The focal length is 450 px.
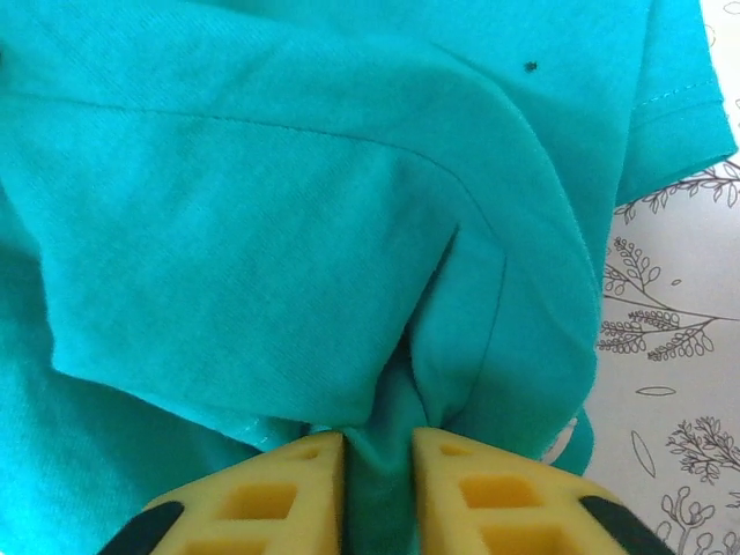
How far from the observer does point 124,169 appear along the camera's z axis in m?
0.090

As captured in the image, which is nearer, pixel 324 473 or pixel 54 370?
pixel 324 473

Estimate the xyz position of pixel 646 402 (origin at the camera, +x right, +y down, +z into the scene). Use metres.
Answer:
(0.081, 0.037, 0.132)

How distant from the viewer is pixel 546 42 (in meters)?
0.119

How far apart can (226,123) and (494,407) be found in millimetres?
84

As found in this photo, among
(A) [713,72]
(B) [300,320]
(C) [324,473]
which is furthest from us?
(A) [713,72]

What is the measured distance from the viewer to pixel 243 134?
0.093m

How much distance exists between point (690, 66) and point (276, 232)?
0.124 meters

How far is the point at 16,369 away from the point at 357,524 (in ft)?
0.247

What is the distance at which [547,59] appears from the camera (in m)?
0.119

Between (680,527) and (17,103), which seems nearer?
(17,103)

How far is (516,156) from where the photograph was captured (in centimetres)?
9.9

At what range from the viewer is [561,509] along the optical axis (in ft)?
0.200

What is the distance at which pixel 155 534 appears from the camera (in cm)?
5.7

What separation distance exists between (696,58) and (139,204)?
0.490ft

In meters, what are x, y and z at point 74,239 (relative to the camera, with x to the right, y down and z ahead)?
(-0.060, -0.007, 0.090)

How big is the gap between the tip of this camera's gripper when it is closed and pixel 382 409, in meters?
0.008

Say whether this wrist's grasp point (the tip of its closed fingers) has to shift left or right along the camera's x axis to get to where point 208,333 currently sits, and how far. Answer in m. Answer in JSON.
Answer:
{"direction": "left", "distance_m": 0.034}

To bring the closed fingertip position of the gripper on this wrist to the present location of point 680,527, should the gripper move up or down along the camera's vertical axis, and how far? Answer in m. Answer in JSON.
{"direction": "down", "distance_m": 0.036}

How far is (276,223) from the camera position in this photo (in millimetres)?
92

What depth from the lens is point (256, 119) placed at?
0.093 meters

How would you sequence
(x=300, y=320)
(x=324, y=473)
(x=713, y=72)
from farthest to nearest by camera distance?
(x=713, y=72) → (x=300, y=320) → (x=324, y=473)

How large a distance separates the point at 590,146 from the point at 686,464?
9.6cm

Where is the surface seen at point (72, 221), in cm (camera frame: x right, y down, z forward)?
(-6.0, -1.1, 9.0)

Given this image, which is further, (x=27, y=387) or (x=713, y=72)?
(x=713, y=72)

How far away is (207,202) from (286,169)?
0.057 feet

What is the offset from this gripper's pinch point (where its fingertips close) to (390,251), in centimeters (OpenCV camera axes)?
(0.2, -4.1, 0.4)
